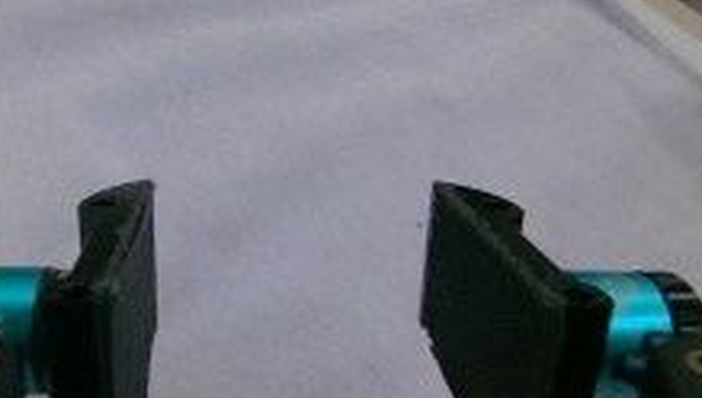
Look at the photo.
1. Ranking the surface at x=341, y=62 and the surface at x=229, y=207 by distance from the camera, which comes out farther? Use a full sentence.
Ranking the surface at x=341, y=62 and the surface at x=229, y=207 by depth, the farther comes out as the surface at x=341, y=62.
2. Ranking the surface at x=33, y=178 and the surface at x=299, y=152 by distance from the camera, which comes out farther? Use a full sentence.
Ranking the surface at x=33, y=178 and the surface at x=299, y=152 by depth, the farther comes out as the surface at x=299, y=152.
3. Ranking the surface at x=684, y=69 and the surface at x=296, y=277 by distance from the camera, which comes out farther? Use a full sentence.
Ranking the surface at x=684, y=69 and the surface at x=296, y=277 by depth, the farther comes out as the surface at x=684, y=69.
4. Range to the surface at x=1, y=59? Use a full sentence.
Measured from the camera, the surface at x=1, y=59 is 7.8 in away.
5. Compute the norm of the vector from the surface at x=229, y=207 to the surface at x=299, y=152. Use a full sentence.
Going straight from the surface at x=229, y=207 to the surface at x=299, y=152 covers 1.5 in.
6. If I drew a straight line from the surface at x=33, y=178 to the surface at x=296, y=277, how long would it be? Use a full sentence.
Measured point to point, the surface at x=33, y=178 and the surface at x=296, y=277 are 3.0 in apart.
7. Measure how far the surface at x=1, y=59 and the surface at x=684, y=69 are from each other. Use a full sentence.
The vector from the surface at x=1, y=59 to the surface at x=684, y=69 has a length of 13.1 in.
